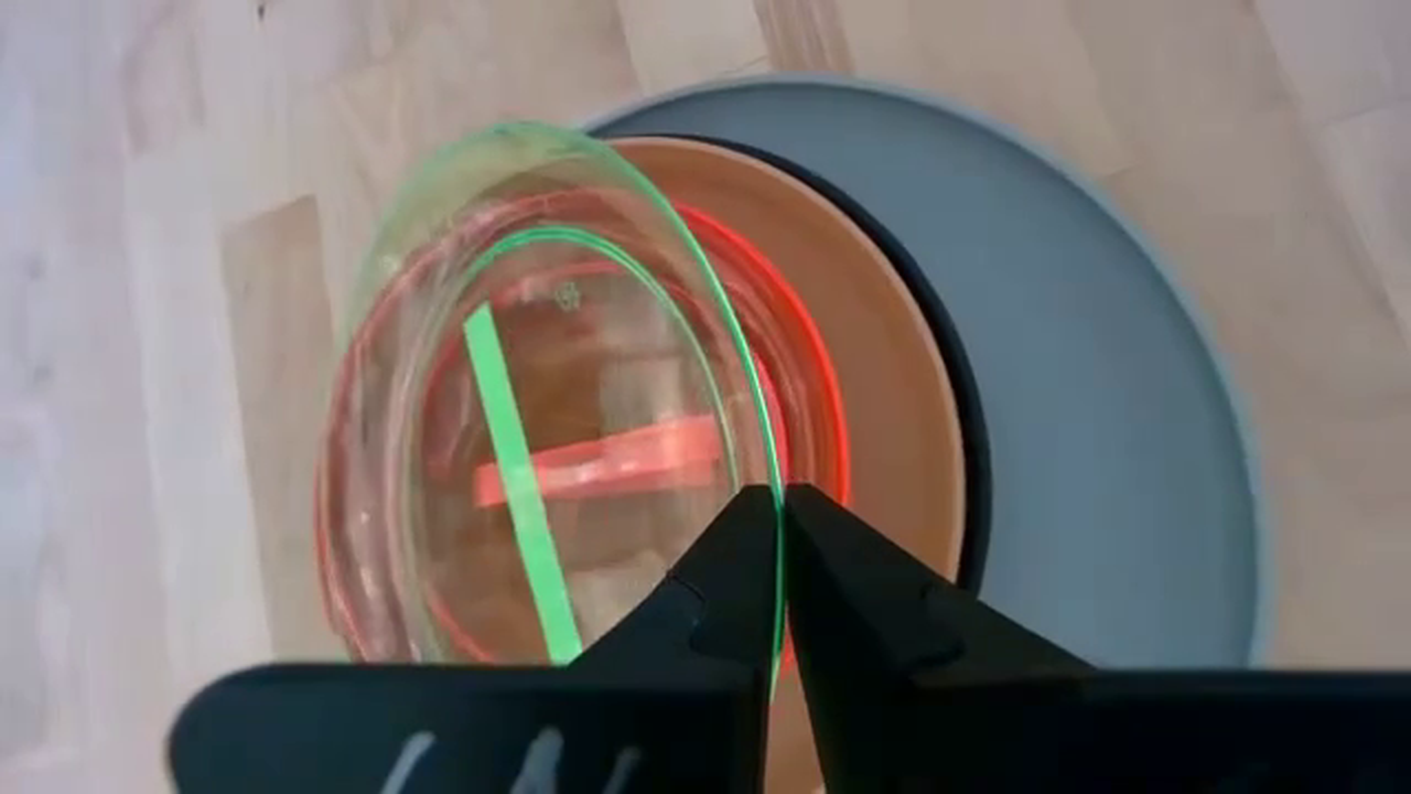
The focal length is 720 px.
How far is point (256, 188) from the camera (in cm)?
28.8
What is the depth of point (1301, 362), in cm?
18.8
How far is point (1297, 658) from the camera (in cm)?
18.0
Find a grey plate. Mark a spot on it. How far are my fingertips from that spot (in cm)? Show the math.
Where the fingertips would meet: at (777, 529), depth ~ 11.0 cm
Grey plate: at (1125, 530), depth ~ 18.6 cm
Forward = object depth - fingertip depth = 18.6 - 11.0 = 7.6 cm
Right of the fingertips ~ 9.8 cm
Down from the fingertips ~ 1.4 cm
Total distance = sqrt(forward**2 + right**2 + down**2) = sqrt(7.6**2 + 9.8**2 + 1.4**2) = 12.5 cm
